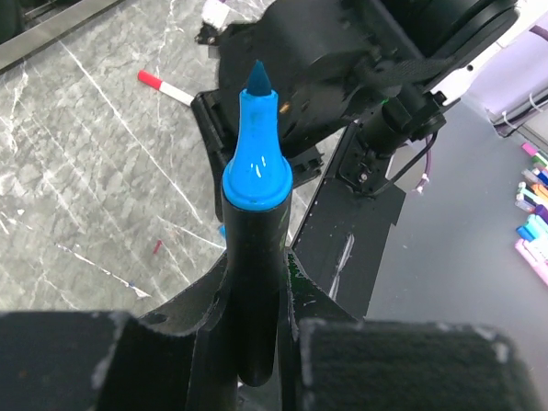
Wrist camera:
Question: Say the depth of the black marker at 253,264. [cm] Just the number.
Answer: 9.1

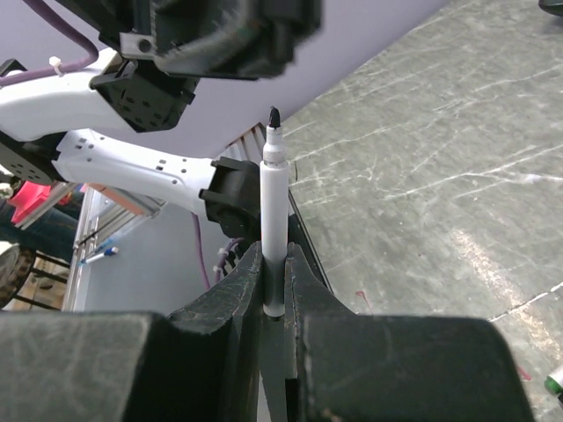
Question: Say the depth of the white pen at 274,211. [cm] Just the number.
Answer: 11.7

